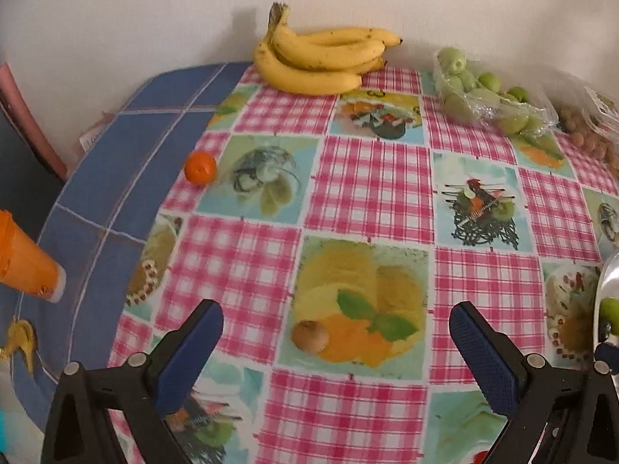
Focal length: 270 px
If the loose tangerine at x=201, y=168 were stacked directly on top of the small brown round fruit at x=311, y=336, which way would the loose tangerine at x=201, y=168 have to shift sideways in the image: left or right? Right.
From the camera's view, which way should the loose tangerine at x=201, y=168 be slid if it is meant to get closer to the small brown round fruit at x=311, y=336 sideways: left or right? Right.
If this photo were flipped upside down, would the small brown round fruit at x=311, y=336 appear below the loose tangerine at x=201, y=168? No.
